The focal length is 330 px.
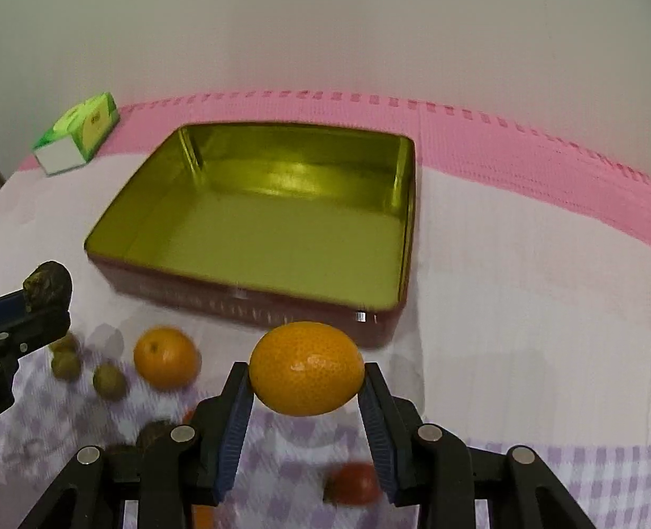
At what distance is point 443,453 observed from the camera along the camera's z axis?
0.07m

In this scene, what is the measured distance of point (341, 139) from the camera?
28.1 centimetres

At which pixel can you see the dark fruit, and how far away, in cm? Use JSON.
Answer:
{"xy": [49, 282], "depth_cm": 13.2}

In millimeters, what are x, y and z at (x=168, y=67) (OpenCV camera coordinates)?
(-242, -321, 409)

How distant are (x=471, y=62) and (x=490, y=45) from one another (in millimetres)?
39

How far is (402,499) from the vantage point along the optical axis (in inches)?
2.42

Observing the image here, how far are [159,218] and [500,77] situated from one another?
0.44 metres

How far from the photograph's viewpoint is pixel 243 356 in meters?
0.20

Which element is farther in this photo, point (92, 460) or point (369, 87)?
point (369, 87)

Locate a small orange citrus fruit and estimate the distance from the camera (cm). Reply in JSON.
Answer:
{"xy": [307, 368], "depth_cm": 9.9}

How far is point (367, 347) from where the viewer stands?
0.20 m

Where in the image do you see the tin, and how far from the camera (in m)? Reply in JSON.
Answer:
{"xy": [254, 299], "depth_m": 0.181}

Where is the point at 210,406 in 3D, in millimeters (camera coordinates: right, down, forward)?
(-34, 42, 86)

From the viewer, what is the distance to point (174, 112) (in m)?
0.42

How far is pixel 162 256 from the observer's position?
254 mm

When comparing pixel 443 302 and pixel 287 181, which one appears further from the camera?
pixel 287 181

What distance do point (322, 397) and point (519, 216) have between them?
0.899 feet

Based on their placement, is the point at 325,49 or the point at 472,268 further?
the point at 325,49

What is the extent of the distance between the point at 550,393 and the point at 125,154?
526 mm

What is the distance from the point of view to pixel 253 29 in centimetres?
35.5
